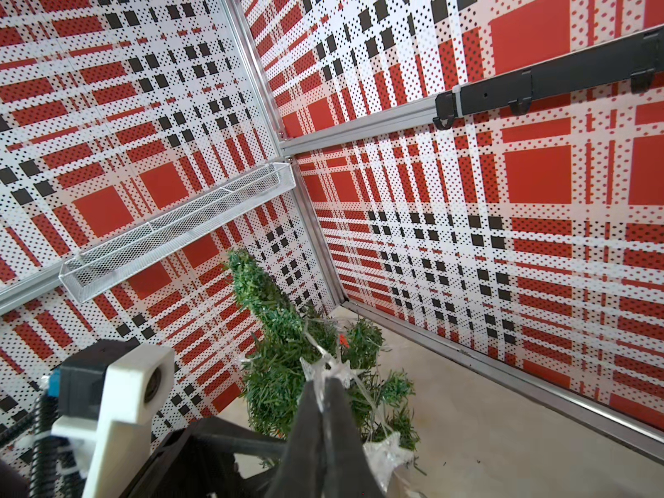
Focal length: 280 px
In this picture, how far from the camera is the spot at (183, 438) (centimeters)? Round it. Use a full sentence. The estimated depth of the spot at (183, 438) from the camera is 19 centimeters.
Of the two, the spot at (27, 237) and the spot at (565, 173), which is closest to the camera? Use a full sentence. Of the two, the spot at (27, 237) and the spot at (565, 173), the one nearest the camera is the spot at (565, 173).
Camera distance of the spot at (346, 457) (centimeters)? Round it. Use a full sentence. The estimated depth of the spot at (346, 457) from the camera is 6 centimeters.
